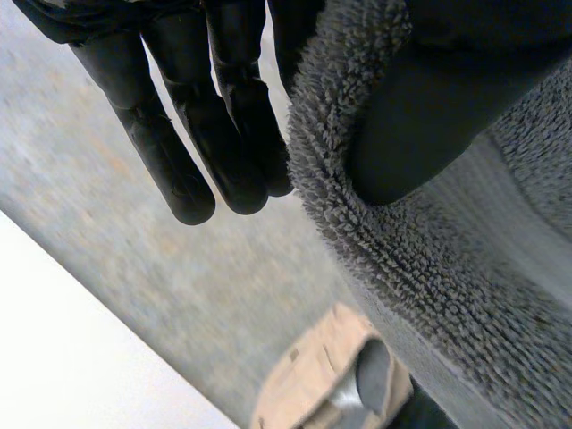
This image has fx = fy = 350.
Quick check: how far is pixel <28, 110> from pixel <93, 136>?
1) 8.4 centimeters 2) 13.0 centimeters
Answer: 2) 13.0 centimeters
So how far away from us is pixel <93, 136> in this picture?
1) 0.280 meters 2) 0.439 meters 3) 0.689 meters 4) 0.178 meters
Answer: 3) 0.689 meters
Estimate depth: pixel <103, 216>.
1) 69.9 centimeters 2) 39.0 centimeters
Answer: 1) 69.9 centimeters
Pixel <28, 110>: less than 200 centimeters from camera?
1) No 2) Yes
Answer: 2) Yes
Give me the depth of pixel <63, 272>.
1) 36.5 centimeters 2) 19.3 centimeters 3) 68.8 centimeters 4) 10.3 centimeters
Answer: 3) 68.8 centimeters
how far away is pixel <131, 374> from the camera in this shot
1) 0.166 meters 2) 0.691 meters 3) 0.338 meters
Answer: 2) 0.691 meters
